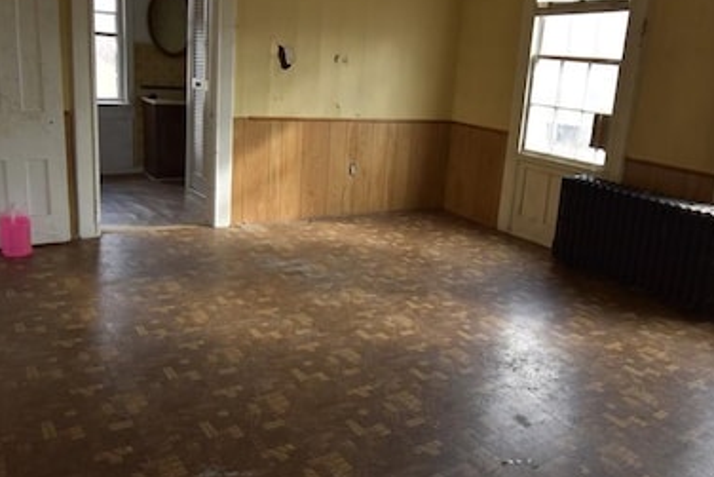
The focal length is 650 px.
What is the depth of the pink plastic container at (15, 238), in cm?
416.4
